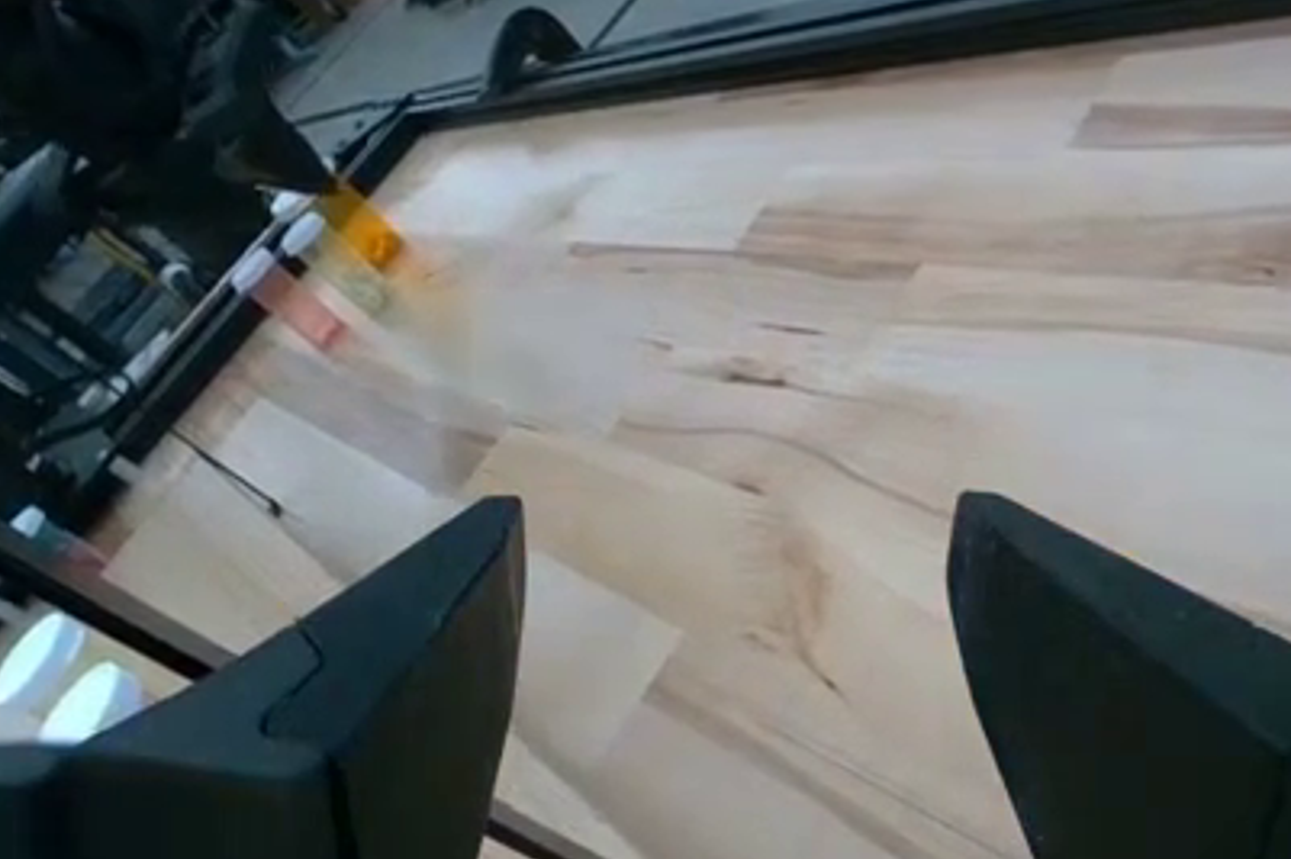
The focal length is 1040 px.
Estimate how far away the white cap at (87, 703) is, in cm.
25.8
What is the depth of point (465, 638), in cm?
8.1
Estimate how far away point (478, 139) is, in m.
0.676
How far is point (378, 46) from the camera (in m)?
4.584
